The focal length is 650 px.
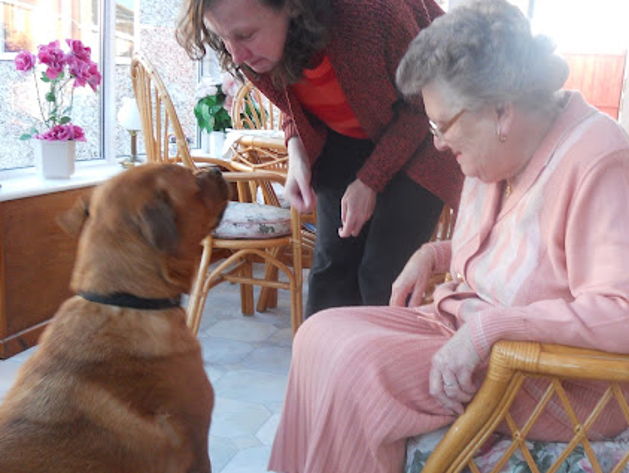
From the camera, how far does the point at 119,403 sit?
46.5 inches

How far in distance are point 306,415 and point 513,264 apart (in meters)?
0.46

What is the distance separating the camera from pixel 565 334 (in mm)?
910

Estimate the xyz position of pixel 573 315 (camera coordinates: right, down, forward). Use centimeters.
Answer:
(37, 11, 92)

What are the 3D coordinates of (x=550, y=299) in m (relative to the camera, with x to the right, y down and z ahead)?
(0.37, 0.10, 1.01)

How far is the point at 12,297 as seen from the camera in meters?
2.60

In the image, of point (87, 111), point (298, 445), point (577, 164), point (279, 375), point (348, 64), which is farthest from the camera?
point (87, 111)

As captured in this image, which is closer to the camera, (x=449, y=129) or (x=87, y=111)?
(x=449, y=129)

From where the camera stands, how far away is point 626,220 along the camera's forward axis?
36.5 inches

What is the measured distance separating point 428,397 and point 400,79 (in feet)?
1.84

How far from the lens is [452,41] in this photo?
1049 millimetres

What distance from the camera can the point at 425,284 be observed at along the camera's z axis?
141 cm

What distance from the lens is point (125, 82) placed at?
156 inches

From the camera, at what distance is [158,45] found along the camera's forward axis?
14.2ft

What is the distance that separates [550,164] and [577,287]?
0.21m

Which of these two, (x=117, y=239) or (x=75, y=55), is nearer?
(x=117, y=239)

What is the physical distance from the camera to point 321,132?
174cm

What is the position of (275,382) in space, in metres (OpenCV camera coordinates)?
(-0.15, 0.56, 2.51)

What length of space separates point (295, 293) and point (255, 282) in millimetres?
246

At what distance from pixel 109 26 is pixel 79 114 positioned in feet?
1.68

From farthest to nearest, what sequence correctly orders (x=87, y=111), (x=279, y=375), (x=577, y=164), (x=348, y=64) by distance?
(x=87, y=111), (x=279, y=375), (x=348, y=64), (x=577, y=164)

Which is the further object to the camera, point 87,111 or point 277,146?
point 87,111

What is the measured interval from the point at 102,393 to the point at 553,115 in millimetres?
927
